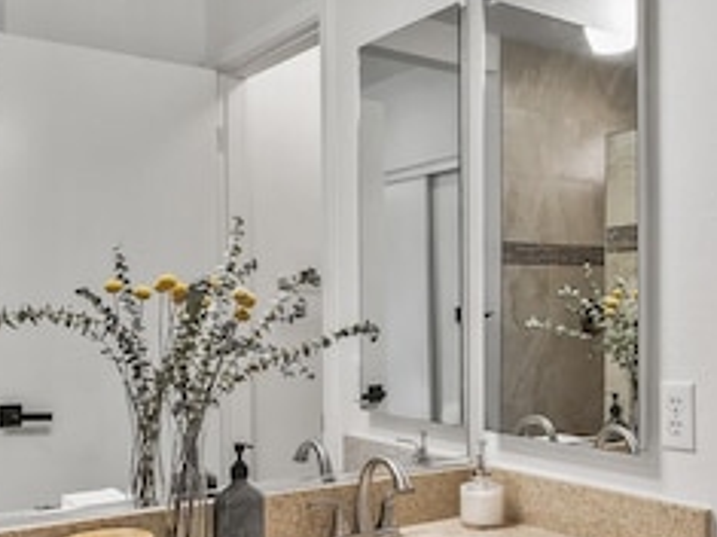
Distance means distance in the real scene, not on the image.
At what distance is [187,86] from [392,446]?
802 mm

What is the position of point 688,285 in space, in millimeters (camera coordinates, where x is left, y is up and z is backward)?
(-555, -29, -1459)

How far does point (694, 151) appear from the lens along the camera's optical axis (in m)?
1.46

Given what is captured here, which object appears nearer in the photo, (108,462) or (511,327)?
(108,462)

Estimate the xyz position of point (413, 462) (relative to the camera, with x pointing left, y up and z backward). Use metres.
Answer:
(-0.12, -0.40, -1.84)

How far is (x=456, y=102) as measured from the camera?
1930 millimetres

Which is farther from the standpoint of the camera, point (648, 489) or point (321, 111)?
point (321, 111)

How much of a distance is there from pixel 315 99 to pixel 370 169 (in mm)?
181

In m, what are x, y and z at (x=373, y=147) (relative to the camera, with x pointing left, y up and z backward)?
(-0.04, 0.25, -1.88)

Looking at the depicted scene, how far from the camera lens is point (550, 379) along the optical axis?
1711 millimetres

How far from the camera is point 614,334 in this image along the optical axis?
159 centimetres

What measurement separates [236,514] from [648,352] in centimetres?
74

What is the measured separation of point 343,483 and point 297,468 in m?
0.09

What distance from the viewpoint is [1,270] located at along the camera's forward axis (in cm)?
144

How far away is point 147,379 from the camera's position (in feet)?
4.83

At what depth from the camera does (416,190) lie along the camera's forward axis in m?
1.89

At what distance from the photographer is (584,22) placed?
5.40 feet

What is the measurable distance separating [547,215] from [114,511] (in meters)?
0.95

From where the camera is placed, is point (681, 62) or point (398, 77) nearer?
point (681, 62)

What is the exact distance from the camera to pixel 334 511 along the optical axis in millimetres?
1633

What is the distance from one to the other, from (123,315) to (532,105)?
0.88 meters
